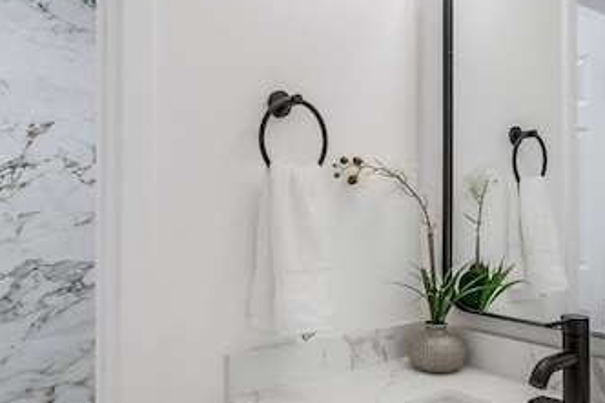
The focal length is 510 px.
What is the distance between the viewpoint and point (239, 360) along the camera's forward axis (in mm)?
1025

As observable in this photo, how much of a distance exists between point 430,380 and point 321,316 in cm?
33

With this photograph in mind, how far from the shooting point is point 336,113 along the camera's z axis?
1.20 m

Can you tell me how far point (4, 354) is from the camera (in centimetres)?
215

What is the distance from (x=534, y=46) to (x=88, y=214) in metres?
1.98

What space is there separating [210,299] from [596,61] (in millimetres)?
917

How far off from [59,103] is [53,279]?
31.5 inches

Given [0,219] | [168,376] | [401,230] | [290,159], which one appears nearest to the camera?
[168,376]

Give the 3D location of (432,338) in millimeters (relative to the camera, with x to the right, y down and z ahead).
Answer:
(303, 320, 1194)

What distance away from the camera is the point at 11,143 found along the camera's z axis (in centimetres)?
218

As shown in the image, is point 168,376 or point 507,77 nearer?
point 168,376

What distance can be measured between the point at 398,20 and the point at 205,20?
0.55 metres

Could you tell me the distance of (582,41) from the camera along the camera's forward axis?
1.10 m

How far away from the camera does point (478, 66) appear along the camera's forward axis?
128cm

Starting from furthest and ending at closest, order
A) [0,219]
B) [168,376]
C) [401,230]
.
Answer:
[0,219] → [401,230] → [168,376]

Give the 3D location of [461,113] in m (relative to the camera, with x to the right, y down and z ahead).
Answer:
(0.40, -0.22, 1.31)

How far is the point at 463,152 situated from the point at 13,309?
1966 mm

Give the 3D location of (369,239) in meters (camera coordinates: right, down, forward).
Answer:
(0.16, 0.10, 1.26)

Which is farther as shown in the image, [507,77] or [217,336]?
[507,77]

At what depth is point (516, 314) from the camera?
1.19 meters

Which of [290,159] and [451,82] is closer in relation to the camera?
[290,159]

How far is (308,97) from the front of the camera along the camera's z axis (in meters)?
1.16

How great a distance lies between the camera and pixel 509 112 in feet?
4.04
